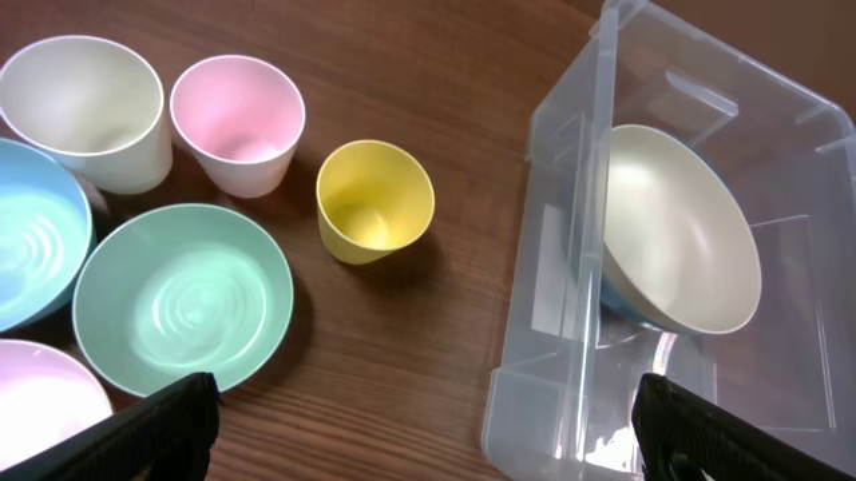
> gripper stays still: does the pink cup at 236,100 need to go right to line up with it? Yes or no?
yes
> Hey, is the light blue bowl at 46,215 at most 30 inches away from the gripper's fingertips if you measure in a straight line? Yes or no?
yes
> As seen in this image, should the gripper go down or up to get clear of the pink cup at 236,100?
down
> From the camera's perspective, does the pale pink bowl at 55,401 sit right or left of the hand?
left
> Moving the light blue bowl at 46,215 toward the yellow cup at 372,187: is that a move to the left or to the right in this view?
right
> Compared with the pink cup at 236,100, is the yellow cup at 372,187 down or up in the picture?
down
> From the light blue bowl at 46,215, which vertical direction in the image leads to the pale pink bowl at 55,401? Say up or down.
down
